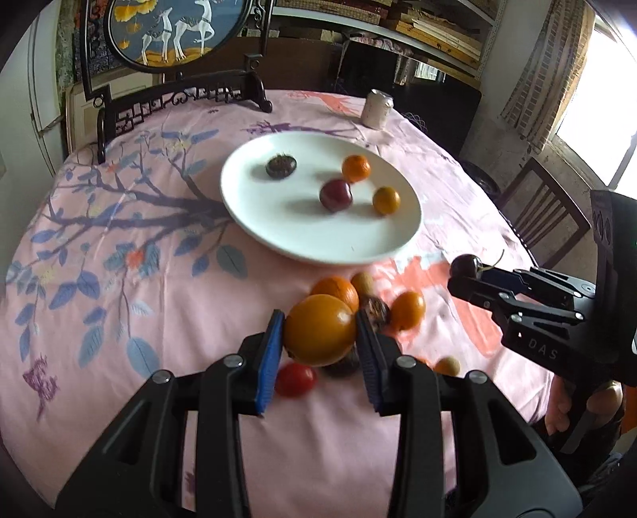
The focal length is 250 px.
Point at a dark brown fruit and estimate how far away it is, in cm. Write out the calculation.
Position in the image: (282, 166)
Endpoints: (268, 174), (294, 158)
Size in pixels = sqrt((294 - 268)^2 + (174 - 158)^2) = 31 px
Physical size: about 4.0 cm
Distance = focal length * physical size / size in pixels = 250 * 4.0 / 31 = 32.3 cm
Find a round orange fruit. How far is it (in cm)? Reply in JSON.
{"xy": [319, 330], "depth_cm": 10.5}
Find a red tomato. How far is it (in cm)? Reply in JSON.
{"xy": [295, 380], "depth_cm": 15.8}
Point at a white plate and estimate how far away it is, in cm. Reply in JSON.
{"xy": [284, 212], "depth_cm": 27.9}
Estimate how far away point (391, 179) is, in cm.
34.6
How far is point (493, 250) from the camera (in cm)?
33.0
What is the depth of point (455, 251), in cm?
30.7
